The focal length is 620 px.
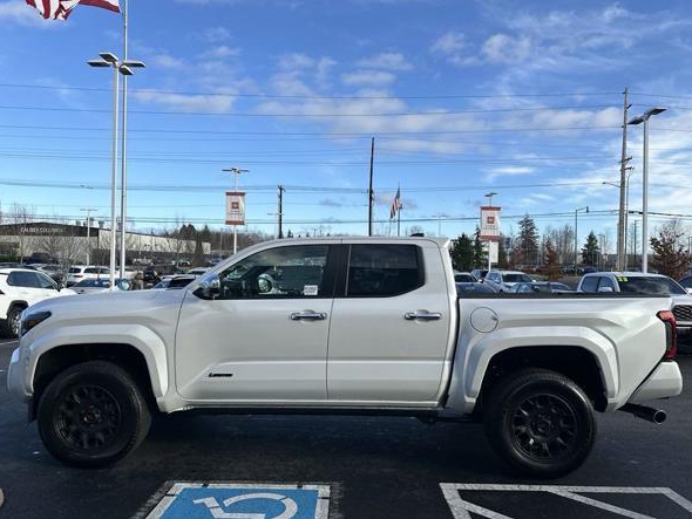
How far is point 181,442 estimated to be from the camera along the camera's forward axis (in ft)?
20.0

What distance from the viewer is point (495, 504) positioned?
456 cm

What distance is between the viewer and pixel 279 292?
17.3ft

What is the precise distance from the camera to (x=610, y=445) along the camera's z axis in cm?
616

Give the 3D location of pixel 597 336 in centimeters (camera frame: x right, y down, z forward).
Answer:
(203, 63, 503)

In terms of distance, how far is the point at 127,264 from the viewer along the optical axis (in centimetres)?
7842

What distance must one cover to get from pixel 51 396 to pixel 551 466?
415 cm

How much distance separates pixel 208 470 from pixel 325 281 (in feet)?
6.14

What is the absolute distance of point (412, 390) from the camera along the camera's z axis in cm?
510

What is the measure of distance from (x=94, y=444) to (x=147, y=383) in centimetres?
64

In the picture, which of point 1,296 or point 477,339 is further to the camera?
point 1,296

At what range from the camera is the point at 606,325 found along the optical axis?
505cm

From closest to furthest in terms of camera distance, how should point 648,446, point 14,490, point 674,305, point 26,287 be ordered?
point 14,490 → point 648,446 → point 674,305 → point 26,287

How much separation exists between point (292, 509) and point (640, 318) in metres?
3.16

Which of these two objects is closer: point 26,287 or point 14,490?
point 14,490

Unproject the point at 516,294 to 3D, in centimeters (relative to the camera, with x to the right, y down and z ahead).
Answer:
(151, 31, 549)

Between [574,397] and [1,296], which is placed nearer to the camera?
[574,397]

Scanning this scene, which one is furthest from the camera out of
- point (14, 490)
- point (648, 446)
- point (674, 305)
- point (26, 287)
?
point (26, 287)

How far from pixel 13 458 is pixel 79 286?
69.2 ft

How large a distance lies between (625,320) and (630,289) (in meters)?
9.29

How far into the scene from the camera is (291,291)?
5.29 meters

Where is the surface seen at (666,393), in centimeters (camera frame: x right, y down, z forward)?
(266, 111, 518)

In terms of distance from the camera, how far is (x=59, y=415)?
17.1 ft
